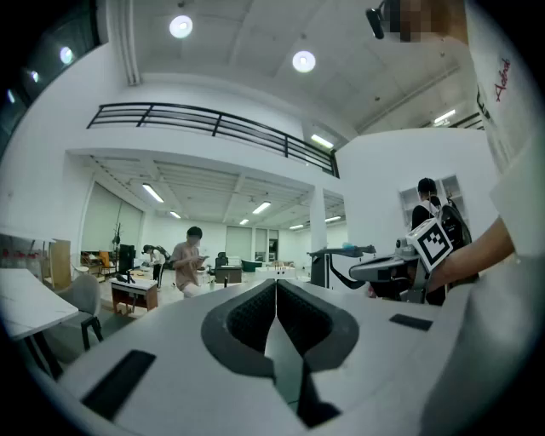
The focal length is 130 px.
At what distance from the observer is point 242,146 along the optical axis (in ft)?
6.702

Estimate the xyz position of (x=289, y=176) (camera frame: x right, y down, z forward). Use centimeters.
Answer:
(28.2, -75.2, 236.1)

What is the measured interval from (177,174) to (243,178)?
1.621 m

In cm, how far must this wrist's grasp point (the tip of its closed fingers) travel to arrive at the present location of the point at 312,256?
191.4

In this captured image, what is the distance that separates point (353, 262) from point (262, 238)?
480.1cm

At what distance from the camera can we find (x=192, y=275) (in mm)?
1481

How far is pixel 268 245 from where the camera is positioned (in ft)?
18.538

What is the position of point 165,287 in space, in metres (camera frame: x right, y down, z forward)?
(-3.159, 2.056, 2.780)

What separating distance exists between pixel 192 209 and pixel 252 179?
3.927m

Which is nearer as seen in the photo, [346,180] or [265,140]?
[265,140]

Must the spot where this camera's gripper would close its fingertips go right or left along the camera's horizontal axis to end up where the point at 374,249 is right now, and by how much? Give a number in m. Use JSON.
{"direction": "right", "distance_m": 1.749}

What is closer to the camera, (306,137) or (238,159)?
(238,159)

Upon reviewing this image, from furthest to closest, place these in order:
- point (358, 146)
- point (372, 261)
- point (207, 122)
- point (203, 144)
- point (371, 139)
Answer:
1. point (358, 146)
2. point (371, 139)
3. point (207, 122)
4. point (203, 144)
5. point (372, 261)

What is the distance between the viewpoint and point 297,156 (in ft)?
9.182

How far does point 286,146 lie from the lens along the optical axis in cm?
273.0

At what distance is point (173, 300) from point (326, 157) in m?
5.511

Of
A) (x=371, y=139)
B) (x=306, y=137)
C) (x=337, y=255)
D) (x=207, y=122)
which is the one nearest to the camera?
(x=337, y=255)

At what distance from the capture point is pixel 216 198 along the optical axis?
4.003 metres

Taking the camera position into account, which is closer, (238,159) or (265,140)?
(238,159)

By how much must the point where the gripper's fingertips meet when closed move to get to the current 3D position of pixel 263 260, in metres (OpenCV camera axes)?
(-0.530, 1.950, 5.594)

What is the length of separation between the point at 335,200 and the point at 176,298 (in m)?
5.236

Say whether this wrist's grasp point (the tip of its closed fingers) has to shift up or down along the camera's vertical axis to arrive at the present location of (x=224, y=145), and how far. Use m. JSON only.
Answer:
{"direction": "up", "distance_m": 1.241}

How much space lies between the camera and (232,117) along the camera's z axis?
7.396 ft

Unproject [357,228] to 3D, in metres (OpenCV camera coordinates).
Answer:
(1.872, 0.278, 2.642)

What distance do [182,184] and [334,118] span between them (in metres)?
5.629

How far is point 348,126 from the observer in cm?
447.4

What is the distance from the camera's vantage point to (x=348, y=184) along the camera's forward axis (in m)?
2.937
